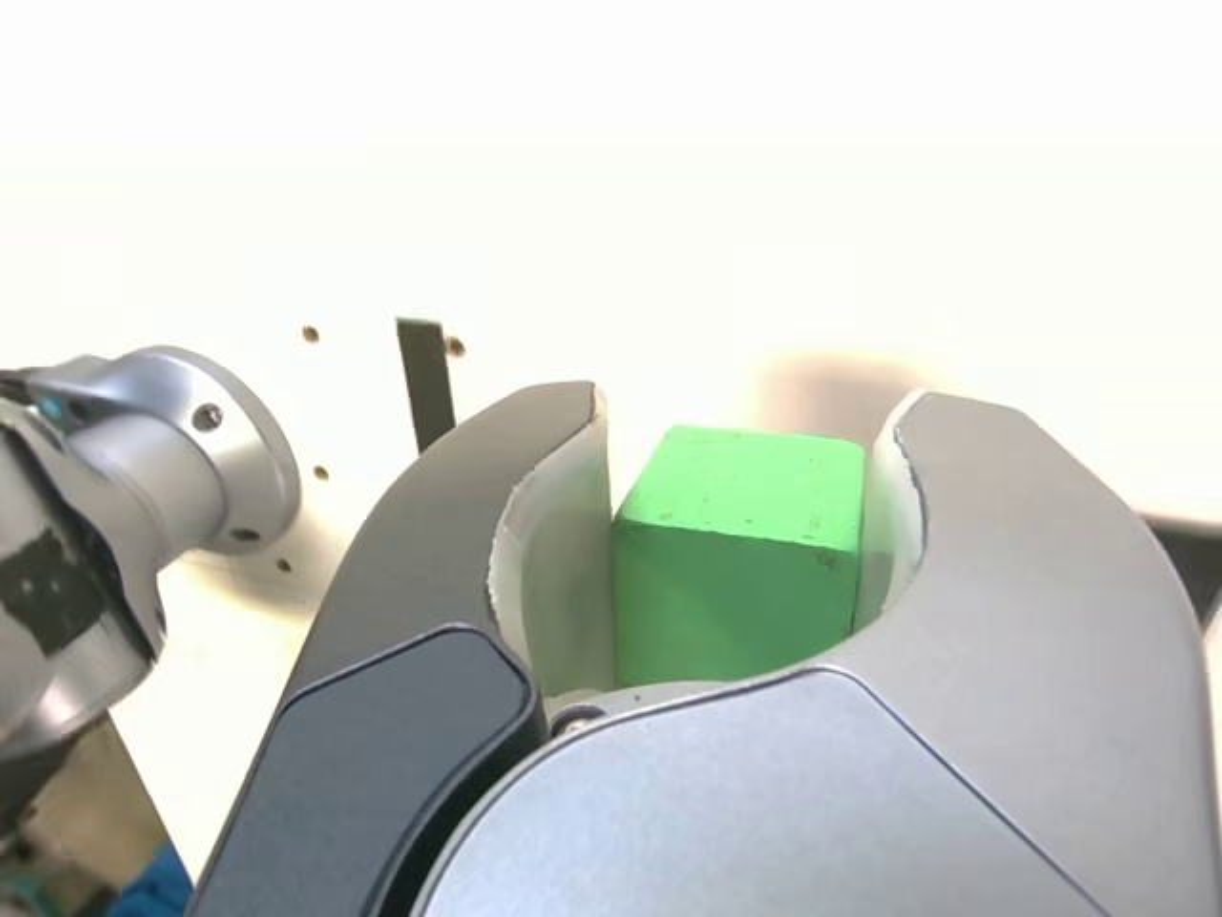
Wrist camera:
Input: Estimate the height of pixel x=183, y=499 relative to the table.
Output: 41 mm
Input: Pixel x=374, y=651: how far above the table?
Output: 191 mm
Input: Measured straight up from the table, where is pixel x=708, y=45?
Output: 0 mm
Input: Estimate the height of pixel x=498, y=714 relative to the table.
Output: 195 mm
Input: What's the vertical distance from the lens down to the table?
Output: 236 mm
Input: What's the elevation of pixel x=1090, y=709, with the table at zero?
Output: 186 mm
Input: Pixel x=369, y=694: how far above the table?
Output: 196 mm
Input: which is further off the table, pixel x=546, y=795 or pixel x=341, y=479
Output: Pixel x=546, y=795
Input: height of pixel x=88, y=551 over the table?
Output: 86 mm
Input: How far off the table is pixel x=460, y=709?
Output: 195 mm
